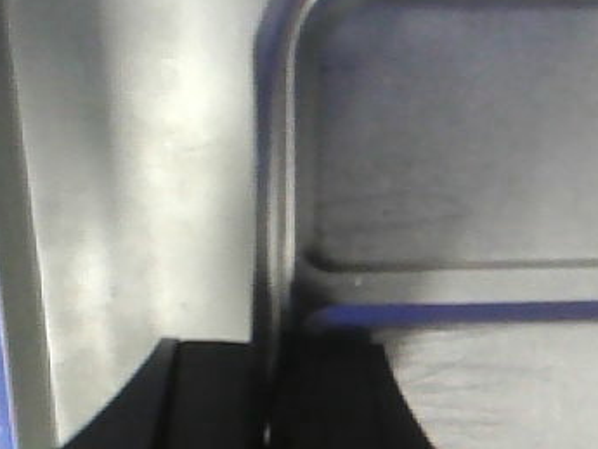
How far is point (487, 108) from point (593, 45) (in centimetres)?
1.6

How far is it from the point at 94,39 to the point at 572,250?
0.596ft

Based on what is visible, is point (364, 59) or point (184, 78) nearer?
point (364, 59)

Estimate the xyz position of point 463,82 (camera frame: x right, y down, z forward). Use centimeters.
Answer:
(2.2, -1.9, 11.5)

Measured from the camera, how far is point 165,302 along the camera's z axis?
27.4 cm

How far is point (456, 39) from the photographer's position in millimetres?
114

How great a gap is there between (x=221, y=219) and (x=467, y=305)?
0.505 feet

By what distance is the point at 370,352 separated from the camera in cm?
11.2

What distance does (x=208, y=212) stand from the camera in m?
0.270

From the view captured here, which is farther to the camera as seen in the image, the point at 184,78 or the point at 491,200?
the point at 184,78

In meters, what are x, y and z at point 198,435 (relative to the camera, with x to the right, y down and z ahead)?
(-0.011, 0.023, 0.094)

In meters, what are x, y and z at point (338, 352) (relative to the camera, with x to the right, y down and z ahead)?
(0.005, 0.017, 0.111)

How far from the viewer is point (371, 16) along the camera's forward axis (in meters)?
0.111

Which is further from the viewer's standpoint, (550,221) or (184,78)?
(184,78)

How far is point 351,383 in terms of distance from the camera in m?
0.104

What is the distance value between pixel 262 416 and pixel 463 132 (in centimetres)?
4.7

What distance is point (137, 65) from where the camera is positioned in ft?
0.868

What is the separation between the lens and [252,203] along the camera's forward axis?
0.269m

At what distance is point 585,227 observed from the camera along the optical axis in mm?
125
